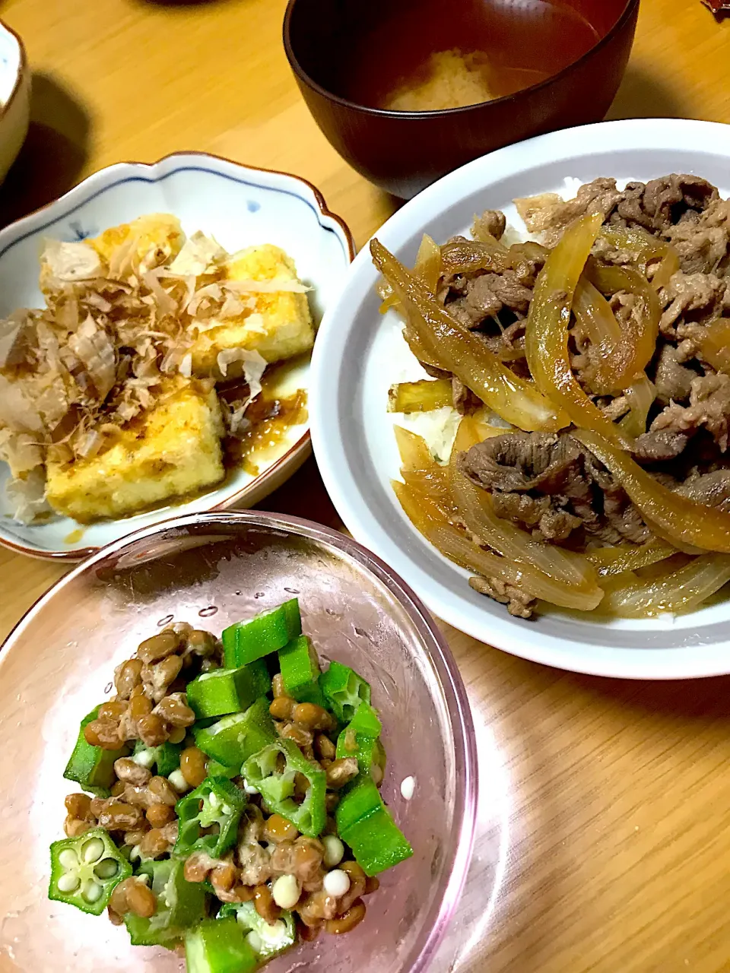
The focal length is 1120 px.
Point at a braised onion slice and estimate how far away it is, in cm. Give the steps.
Position in the image: (558, 324)
Opposite edges: (572, 223), (576, 423)
Size in pixels = sqrt((576 - 572)^2 + (423 - 223)^2) = 200 px
Real size ≈ 6.3 cm
Distance = focal length * real size / size in pixels = 1120 * 6.3 / 200 = 35.3 cm
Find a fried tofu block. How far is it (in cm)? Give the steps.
Position in the image: (145, 461)
Opposite edges: (55, 510), (221, 420)
Size in pixels = sqrt((221 - 55)^2 + (510 - 420)^2) = 189 px
Real size ≈ 7.1 cm
Distance = focal length * real size / size in pixels = 1120 * 7.1 / 189 = 42.1 cm
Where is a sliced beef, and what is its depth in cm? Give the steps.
Position in the image: (553, 487)
Opposite edges: (469, 451), (649, 532)
Size in pixels = sqrt((649 - 469)^2 + (532 - 451)^2) = 197 px
Real size ≈ 5.9 cm
Distance = focal length * real size / size in pixels = 1120 * 5.9 / 197 = 33.5 cm
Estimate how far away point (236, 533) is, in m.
0.36
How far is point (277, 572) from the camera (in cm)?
36.7
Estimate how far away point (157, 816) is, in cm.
31.8
